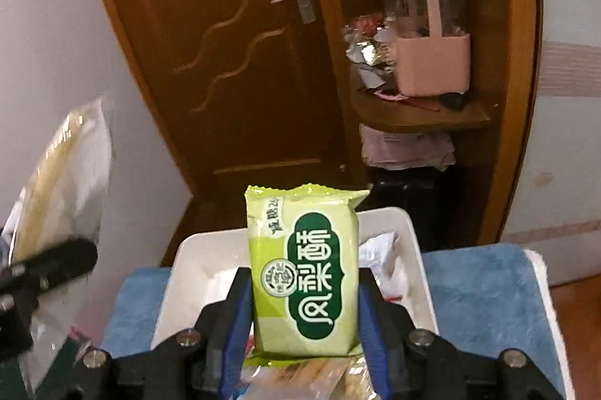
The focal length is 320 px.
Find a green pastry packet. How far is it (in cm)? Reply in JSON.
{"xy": [305, 276], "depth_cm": 10.6}
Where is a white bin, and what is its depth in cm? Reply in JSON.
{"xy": [412, 251], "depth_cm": 35.2}
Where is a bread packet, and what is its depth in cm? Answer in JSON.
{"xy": [59, 187], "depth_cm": 10.7}
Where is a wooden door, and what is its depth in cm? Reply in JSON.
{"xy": [217, 14], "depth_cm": 103.1}
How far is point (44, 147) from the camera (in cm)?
77.8
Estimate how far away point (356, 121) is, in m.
1.262
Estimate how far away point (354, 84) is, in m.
0.811
